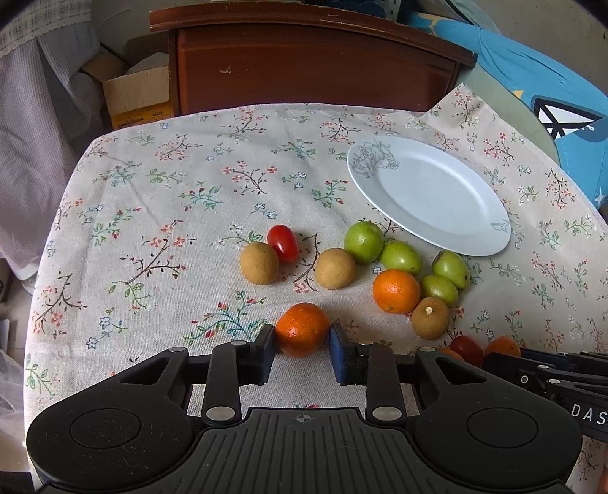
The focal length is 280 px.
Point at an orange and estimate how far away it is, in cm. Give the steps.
Location: (395, 290)
Edge pixels: (394, 313), (398, 269)
Size in pixels = √((398 − 394)² + (313 − 269)²) = 44 px
Actual size ≈ 2.9 cm
Depth = focal length × actual size ÷ size in pixels = 280 × 2.9 ÷ 44 = 18.5 cm
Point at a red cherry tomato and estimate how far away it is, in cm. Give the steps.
Location: (281, 239)
Edge pixels: (273, 227), (295, 260)
Size in pixels = √((295 − 273)² + (260 − 227)²) = 40 px
Actual size ≈ 3.0 cm
Depth = focal length × actual size ÷ size in pixels = 280 × 3.0 ÷ 40 = 21.0 cm
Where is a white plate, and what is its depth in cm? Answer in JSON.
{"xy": [421, 187], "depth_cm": 29.1}
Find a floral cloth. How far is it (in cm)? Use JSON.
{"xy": [161, 206], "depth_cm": 22.8}
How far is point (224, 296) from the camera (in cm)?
18.4
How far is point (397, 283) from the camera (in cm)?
17.4
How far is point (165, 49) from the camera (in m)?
0.496
